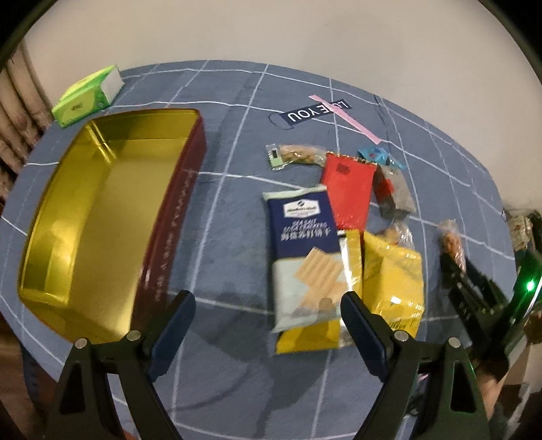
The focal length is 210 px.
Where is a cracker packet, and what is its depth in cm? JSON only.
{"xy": [309, 280], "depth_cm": 14.4}
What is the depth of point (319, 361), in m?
0.151
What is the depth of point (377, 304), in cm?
13.3
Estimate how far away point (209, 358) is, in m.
0.143
